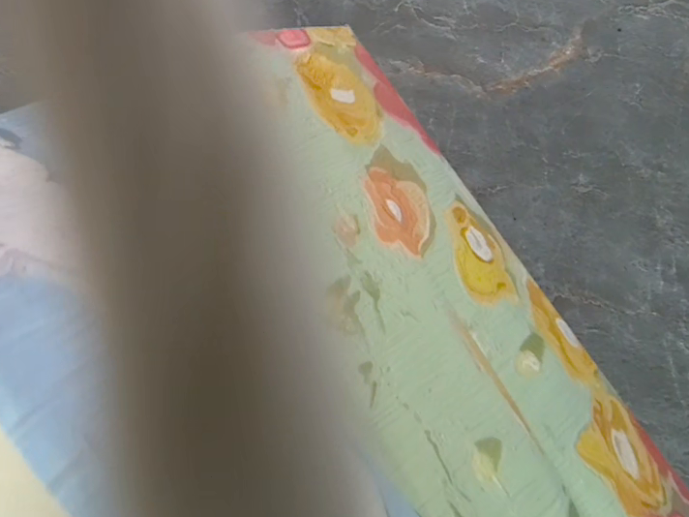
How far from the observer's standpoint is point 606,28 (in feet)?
1.474

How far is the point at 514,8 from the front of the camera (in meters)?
0.434

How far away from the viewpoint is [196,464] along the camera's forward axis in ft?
0.409

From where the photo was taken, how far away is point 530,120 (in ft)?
1.374

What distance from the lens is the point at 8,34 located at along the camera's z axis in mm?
333

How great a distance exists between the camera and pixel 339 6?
400 mm

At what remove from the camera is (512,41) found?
0.428 meters
